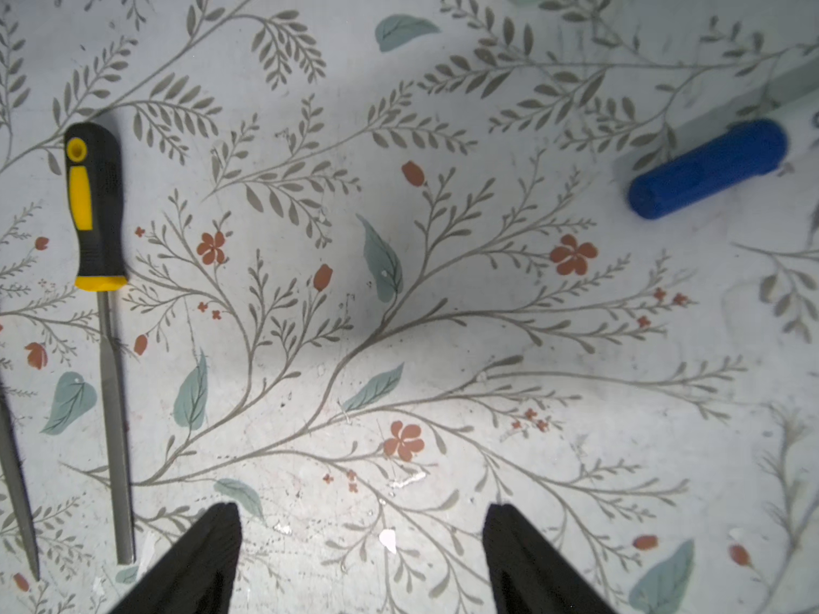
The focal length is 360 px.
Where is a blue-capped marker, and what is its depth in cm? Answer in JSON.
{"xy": [756, 145], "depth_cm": 11.1}
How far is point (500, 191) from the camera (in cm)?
13.6
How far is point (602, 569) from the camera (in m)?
0.14
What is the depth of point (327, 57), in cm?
14.2
